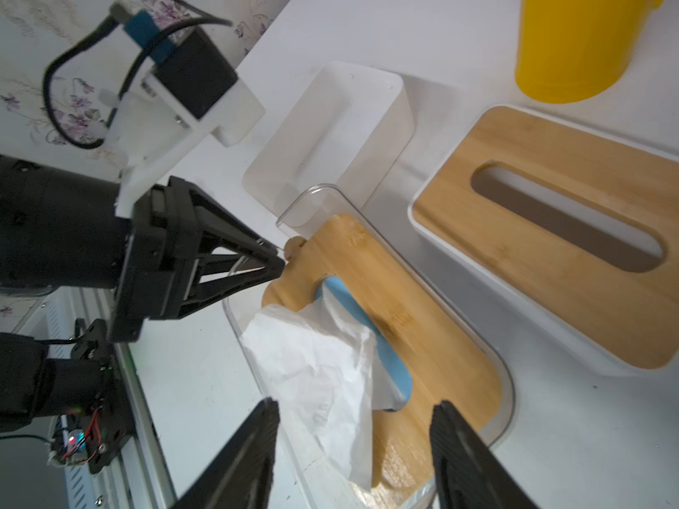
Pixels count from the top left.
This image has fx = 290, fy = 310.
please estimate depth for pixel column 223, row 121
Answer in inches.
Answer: Around 5.8 inches.
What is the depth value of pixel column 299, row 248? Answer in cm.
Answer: Roughly 24.4 centimeters.
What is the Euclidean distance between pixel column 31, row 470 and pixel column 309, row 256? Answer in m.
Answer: Roughly 0.529 meters in a straight line.
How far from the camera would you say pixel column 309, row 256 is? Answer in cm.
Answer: Around 23.6 centimeters.
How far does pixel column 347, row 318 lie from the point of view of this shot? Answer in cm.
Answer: About 18.8 centimeters.
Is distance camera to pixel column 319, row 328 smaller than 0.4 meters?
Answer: yep
